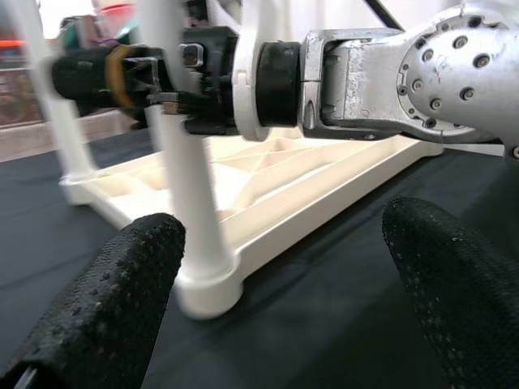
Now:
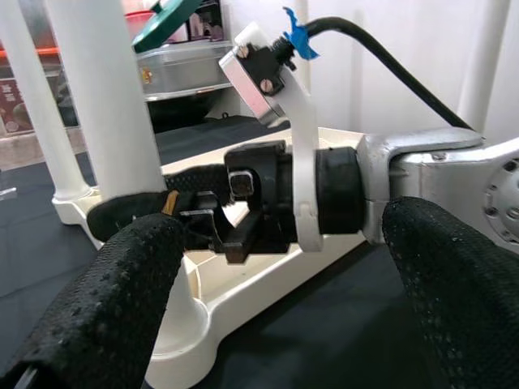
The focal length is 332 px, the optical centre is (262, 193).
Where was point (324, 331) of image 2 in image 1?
[342, 304]
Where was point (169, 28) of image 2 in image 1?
hidden
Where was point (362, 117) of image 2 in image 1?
hidden
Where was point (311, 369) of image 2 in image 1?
[334, 339]
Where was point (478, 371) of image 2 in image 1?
on the gripper
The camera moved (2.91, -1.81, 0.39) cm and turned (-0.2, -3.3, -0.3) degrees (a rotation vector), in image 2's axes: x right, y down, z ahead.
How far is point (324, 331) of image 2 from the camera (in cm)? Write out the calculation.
In image 1: (342, 304)
Lens distortion: small
Corrected for the turn = (342, 304) rotated by (0.2, 3.3, 0.3) degrees = (362, 305)
Disparity in x = 362 − 324 = 38 px
Pixels from centre = 362 − 262 = 100 px
Depth = (focal length × move right − pixels from centre × move ahead) / disparity = (332 × 2.91 − 100 × 0.39) / 38 = (966.12 − 39) / 38 = 927.12 / 38 = 24.4 cm
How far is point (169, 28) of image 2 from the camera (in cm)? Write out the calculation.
In image 1: hidden, so can't triangulate
Estimated depth ≈ 95.5 cm
